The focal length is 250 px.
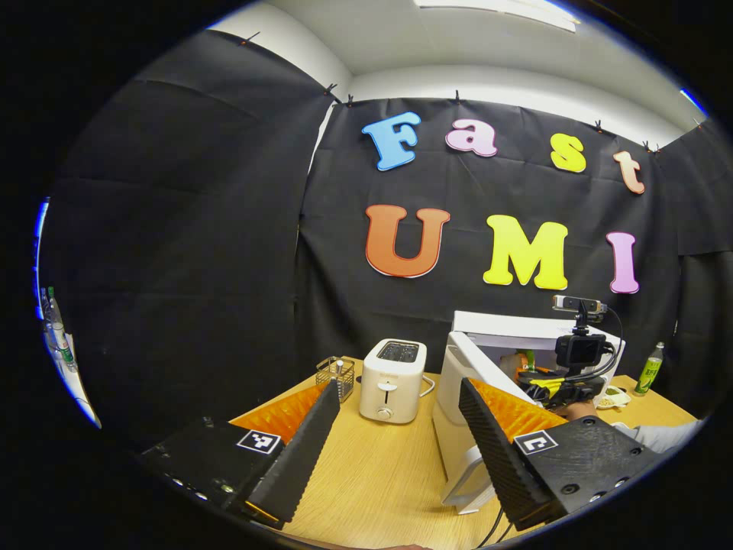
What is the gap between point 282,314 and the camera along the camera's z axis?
0.82m

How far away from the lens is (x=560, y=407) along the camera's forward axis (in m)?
0.21

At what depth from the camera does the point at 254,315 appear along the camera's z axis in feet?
2.43

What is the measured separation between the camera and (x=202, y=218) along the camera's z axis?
58.2cm

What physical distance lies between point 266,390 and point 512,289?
3.242ft

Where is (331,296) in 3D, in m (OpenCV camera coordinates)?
(-0.128, 0.089, 0.881)

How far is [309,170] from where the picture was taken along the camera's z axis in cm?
87.7

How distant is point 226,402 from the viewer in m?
0.63

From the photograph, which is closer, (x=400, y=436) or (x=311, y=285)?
(x=400, y=436)

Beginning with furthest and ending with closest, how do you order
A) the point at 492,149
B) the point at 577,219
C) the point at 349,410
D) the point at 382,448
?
the point at 492,149, the point at 577,219, the point at 349,410, the point at 382,448

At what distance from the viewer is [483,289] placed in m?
0.76

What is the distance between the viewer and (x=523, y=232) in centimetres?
73.1

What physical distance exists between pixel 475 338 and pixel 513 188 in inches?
27.93

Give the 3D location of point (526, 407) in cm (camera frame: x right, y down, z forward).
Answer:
(7.8, 7.8, 8.7)

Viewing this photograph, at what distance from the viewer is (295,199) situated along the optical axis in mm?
818

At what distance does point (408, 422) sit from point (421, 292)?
501 mm

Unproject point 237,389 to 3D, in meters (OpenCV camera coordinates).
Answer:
(-0.465, 0.434, 0.676)

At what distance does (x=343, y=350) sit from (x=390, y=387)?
0.52 m

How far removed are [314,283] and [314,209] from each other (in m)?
0.31

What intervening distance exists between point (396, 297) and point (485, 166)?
669 millimetres

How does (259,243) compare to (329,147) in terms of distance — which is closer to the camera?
(259,243)

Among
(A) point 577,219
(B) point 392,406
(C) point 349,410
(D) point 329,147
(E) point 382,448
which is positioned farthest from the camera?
(D) point 329,147

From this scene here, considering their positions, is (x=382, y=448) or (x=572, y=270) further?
(x=572, y=270)
